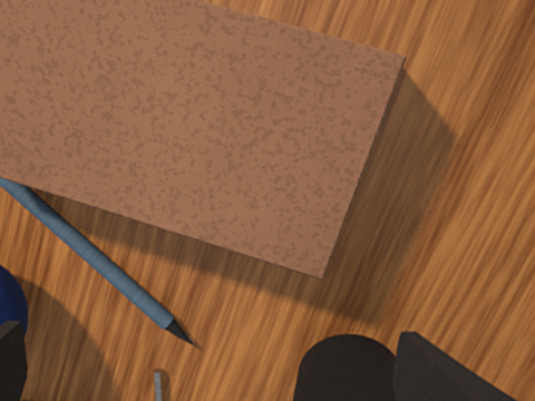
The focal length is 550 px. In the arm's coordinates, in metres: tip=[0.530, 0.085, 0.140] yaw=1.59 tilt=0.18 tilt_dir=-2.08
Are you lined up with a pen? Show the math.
Pen: pixel (86, 251)
Spot straight below the gripper: (240, 241)
Offset right in the image ≈ -0.069 m
Offset up in the image ≈ -0.018 m
Image right, in the arm's axes = (cos(yaw), sin(yaw)) = (cos(1.59), sin(1.59)) = (-0.019, 1.000)
Image up, in the arm's axes = (-sin(yaw), cos(yaw)) = (-1.000, -0.019)
Move = offset right × image right + offset up × image up = -0.069 × (-0.019, 1.000) + (-0.018) × (-1.000, -0.019) = (0.019, -0.069) m
Target = tip + move = (0.530, 0.085) + (0.019, -0.069) = (0.549, 0.016) m
Length of the move = √(0.019² + (-0.069)²) = 0.072 m
Lined up (within 0.02 m)? 0.072 ≥ 0.02, so no
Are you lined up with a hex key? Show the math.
Hex key: pixel (157, 384)
Spot straight below the gripper: (240, 241)
Offset right in the image ≈ -0.038 m
Offset up in the image ≈ -0.083 m
Image right, in the arm's axes = (cos(yaw), sin(yaw)) = (cos(1.59), sin(1.59)) = (-0.019, 1.000)
Image up, in the arm's axes = (-sin(yaw), cos(yaw)) = (-1.000, -0.019)
Move = offset right × image right + offset up × image up = -0.038 × (-0.019, 1.000) + (-0.083) × (-1.000, -0.019) = (0.084, -0.036) m
Target = tip + move = (0.530, 0.085) + (0.084, -0.036) = (0.614, 0.049) m
Length of the move = √(0.084² + (-0.036)²) = 0.091 m
Lined up (within 0.02 m)? 0.091 ≥ 0.02, so no
